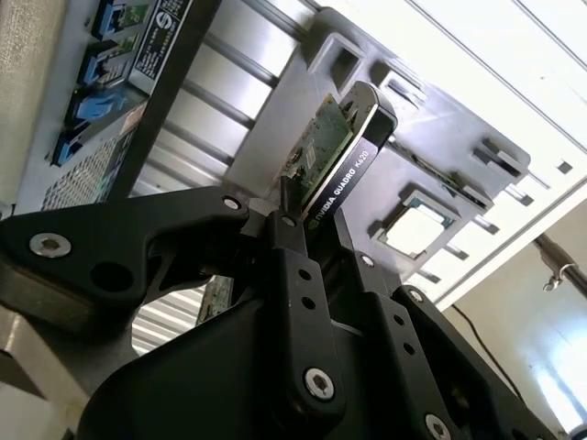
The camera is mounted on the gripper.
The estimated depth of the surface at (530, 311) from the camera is 178.1 cm.
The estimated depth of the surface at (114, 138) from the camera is 23.5 cm.
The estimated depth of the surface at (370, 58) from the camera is 26.3 cm.
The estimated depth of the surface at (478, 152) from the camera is 29.6 cm.
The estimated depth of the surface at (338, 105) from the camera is 14.6 cm.
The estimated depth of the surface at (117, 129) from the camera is 23.2 cm.
